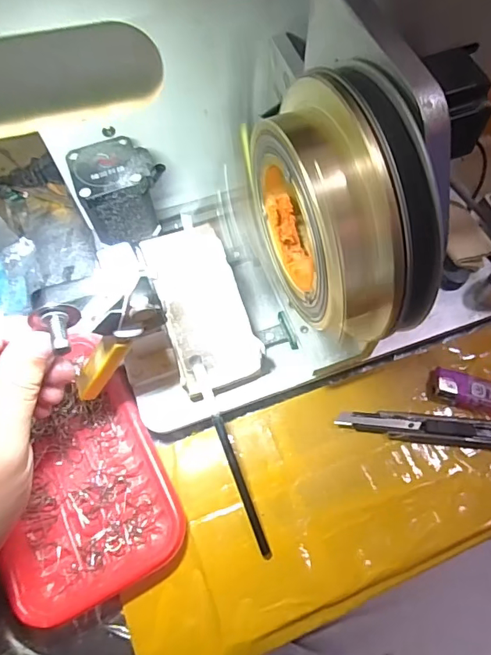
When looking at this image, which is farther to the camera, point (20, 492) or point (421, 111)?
point (20, 492)

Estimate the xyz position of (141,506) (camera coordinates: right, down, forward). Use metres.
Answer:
(-0.066, 0.114, 0.298)

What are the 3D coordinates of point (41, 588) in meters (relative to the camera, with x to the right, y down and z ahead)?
(-0.121, 0.155, 0.277)

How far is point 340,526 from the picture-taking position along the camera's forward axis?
0.972ft

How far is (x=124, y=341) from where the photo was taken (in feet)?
0.81

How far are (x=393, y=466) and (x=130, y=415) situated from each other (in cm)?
17.8

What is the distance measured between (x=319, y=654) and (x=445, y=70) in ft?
1.56

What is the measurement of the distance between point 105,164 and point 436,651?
1.516 ft

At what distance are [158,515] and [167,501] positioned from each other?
16mm

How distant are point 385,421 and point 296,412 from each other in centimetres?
6.0

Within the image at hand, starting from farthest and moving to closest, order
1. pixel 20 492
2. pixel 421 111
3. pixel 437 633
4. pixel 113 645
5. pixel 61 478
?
pixel 437 633, pixel 61 478, pixel 113 645, pixel 20 492, pixel 421 111

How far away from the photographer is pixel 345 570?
0.29m

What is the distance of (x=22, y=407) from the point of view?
8.66 inches

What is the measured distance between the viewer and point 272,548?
0.29 m

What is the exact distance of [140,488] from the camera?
30.4cm

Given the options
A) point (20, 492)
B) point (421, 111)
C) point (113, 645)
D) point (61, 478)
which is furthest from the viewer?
point (61, 478)

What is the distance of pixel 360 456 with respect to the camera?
0.31 meters

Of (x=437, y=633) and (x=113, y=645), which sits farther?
(x=437, y=633)

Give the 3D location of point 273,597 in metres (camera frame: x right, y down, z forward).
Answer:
(0.017, 0.161, 0.278)

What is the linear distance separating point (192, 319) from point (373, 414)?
0.466ft

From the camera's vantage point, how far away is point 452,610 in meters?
0.41

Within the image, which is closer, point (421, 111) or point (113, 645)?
point (421, 111)

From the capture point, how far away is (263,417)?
322mm
